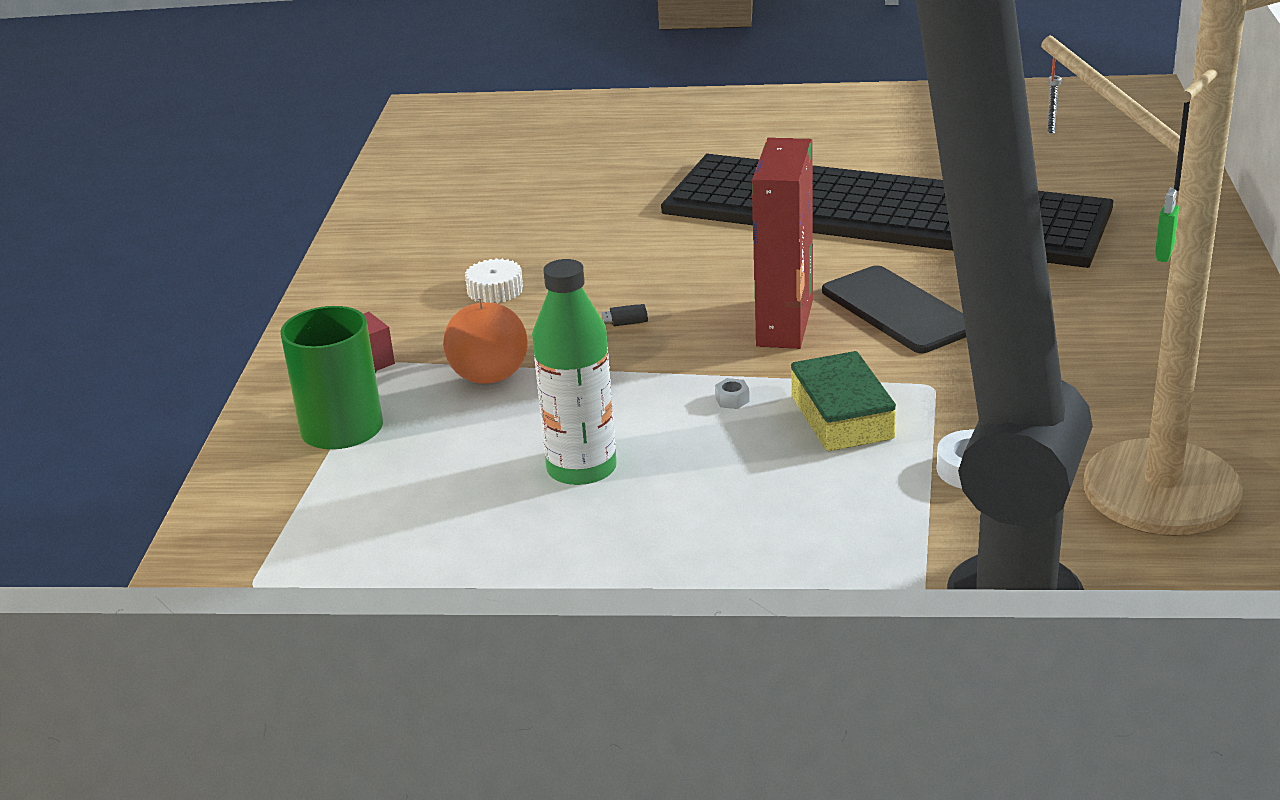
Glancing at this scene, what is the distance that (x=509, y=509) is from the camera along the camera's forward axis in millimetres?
1308

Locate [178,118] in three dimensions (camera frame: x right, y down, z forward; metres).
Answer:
(-1.098, -0.670, 4.013)

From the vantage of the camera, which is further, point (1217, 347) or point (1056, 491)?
point (1217, 347)

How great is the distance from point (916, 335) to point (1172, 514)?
32.3cm

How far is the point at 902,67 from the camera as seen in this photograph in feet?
13.189

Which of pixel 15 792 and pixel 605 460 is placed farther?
pixel 605 460

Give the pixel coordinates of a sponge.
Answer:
[843,401]

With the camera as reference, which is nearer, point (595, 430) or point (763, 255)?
point (595, 430)

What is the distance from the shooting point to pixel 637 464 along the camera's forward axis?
135.1cm

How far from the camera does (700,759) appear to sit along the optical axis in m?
0.830

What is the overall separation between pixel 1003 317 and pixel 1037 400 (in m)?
0.062

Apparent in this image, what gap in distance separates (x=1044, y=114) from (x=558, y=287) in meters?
0.861

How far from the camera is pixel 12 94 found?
165.96 inches

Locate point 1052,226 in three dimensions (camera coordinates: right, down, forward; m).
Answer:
(0.400, -0.168, 1.633)

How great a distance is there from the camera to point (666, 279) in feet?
5.304

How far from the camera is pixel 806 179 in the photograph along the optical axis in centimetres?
145.5

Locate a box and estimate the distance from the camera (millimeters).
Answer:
(783,242), 1438 millimeters

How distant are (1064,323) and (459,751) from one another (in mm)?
846

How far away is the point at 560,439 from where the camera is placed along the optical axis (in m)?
1.312
